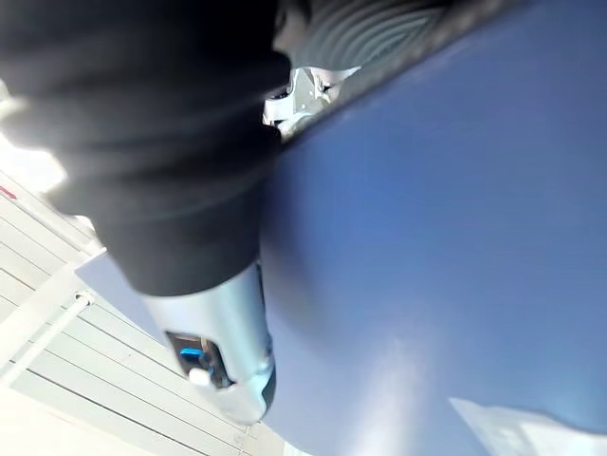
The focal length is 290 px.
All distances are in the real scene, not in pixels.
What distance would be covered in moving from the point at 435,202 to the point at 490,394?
7.7 centimetres

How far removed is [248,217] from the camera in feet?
0.221

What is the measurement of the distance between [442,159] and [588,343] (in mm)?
103

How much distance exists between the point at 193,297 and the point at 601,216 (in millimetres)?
104

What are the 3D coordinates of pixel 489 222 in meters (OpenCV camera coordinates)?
(0.053, -0.004, 0.078)

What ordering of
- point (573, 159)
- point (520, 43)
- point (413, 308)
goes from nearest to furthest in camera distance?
1. point (520, 43)
2. point (573, 159)
3. point (413, 308)

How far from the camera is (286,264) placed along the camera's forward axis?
100 millimetres

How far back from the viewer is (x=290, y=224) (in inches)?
3.50

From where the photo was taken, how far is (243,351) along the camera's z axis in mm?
82

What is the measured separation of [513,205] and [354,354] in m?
0.085

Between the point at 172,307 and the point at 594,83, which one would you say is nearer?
the point at 594,83

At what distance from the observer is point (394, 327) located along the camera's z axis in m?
0.100

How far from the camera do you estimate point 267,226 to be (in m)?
0.091

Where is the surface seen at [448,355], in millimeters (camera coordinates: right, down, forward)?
(52, 39, 96)

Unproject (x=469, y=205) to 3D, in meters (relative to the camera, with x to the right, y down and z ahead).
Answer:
(0.052, -0.010, 0.085)

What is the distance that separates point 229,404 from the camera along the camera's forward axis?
91mm

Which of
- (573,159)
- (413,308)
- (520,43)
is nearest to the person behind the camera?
(520,43)

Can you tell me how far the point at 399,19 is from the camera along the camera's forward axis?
0.152 metres

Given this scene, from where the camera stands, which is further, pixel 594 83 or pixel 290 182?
pixel 290 182

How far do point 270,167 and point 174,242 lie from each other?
27 millimetres

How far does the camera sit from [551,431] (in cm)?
9.8

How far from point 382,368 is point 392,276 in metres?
0.061
